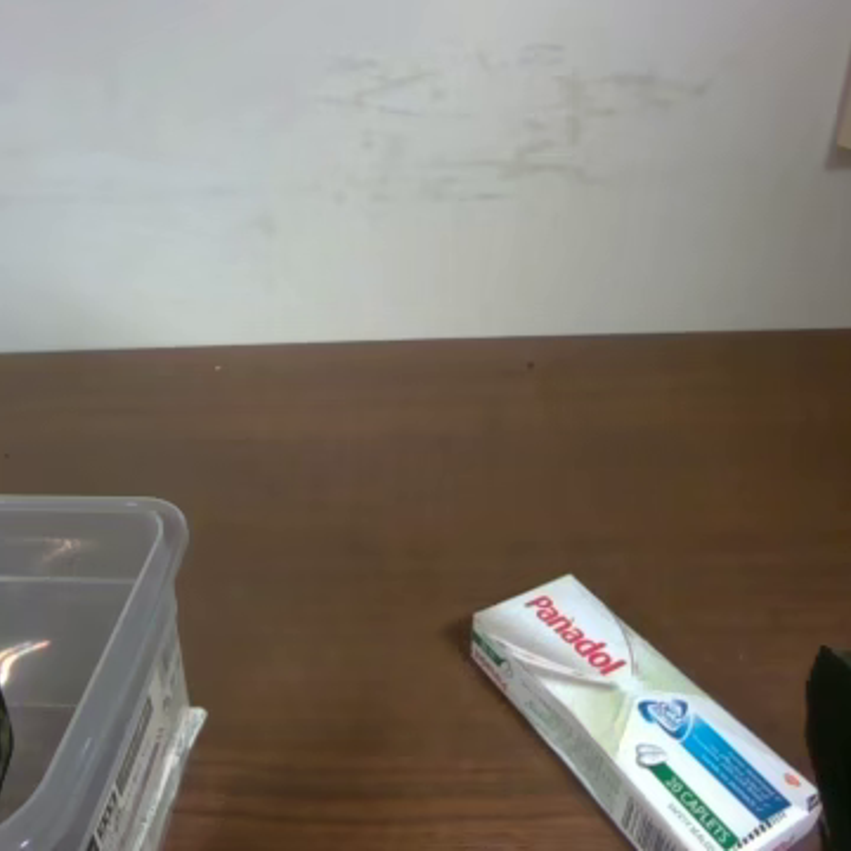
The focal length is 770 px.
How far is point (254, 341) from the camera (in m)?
0.632
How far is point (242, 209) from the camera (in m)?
0.578
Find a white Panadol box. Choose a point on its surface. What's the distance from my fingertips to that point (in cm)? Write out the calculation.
Where the fingertips would meet: pixel (374, 704), depth ≈ 9.5 cm
White Panadol box: pixel (684, 778), depth ≈ 23.9 cm
Ahead = object depth - fingertip depth = 23.9 - 9.5 = 14.4 cm
Right of the fingertips ≈ 9.7 cm
Down from the fingertips ≈ 7.7 cm
Straight-line distance = sqrt(ahead^2 + right^2 + down^2) = sqrt(14.4^2 + 9.7^2 + 7.7^2) = 19.0 cm
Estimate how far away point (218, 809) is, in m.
0.270
